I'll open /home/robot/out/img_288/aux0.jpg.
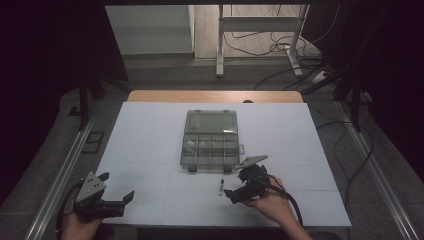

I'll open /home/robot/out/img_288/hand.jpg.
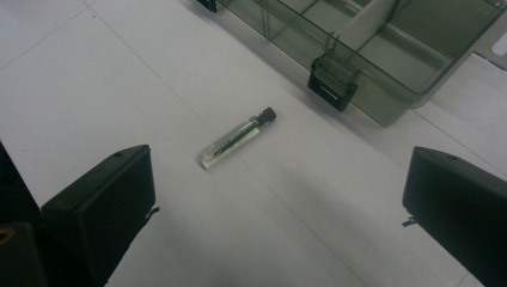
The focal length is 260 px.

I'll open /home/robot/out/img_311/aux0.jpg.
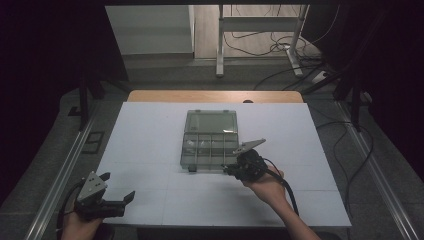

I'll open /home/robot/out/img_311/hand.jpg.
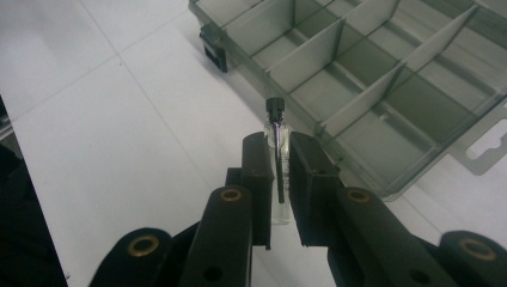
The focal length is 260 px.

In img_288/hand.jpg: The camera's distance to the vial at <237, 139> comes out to 0.153 meters.
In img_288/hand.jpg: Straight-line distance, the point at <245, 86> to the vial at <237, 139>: 0.039 meters.
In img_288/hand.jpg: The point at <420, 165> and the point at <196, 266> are 0.115 meters apart.
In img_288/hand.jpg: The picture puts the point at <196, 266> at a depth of 0.137 meters.
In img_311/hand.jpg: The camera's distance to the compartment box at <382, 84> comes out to 0.153 meters.
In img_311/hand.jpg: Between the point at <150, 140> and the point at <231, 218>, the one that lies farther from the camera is the point at <150, 140>.
